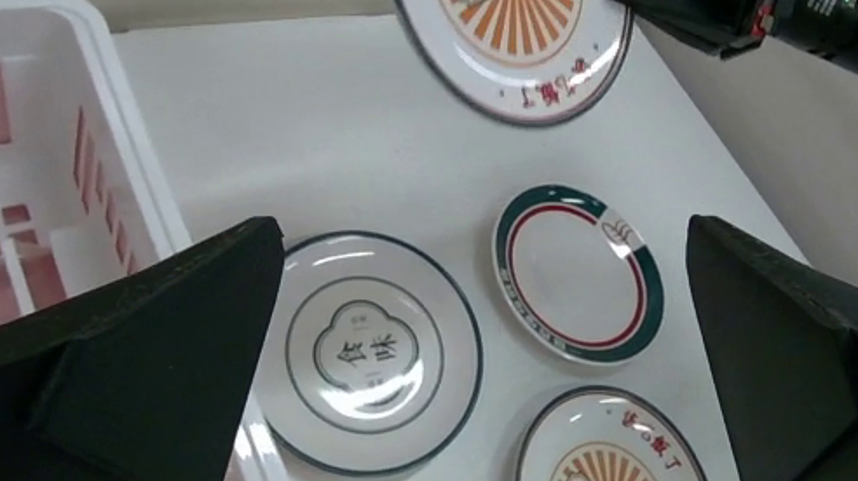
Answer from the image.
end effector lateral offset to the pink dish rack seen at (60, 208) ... Left 28.7 cm
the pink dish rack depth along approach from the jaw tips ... 17.3 cm
